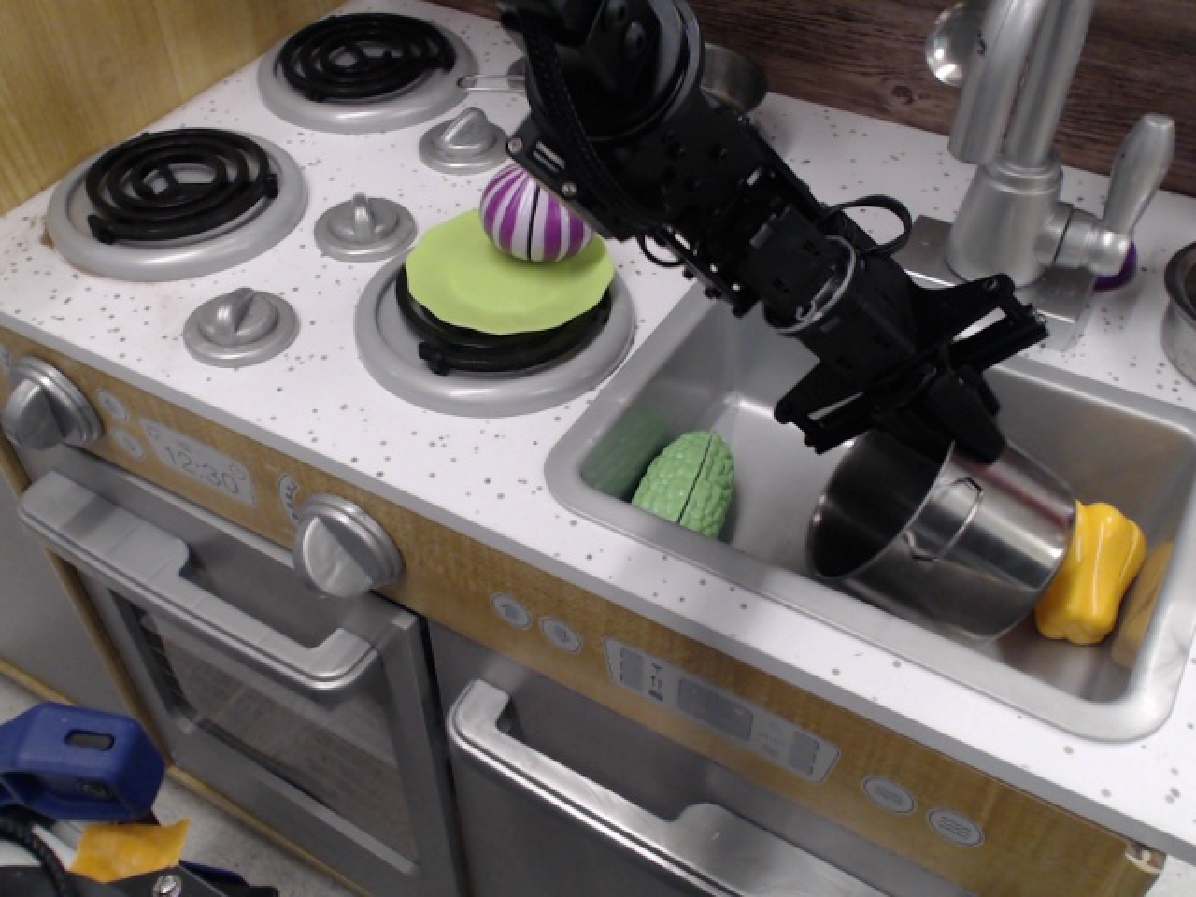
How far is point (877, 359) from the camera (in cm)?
41.1
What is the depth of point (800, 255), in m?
0.381
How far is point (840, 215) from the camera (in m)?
0.413
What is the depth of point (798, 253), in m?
0.381
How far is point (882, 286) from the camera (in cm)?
41.5
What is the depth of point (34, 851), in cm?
26.5
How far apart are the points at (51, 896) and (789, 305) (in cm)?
27.5
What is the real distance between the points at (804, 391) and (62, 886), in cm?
29.8
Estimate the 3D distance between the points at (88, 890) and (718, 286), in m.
0.251
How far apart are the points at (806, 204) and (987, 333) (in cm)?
8.6
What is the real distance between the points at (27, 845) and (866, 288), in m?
0.304
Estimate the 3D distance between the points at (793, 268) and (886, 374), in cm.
6.0
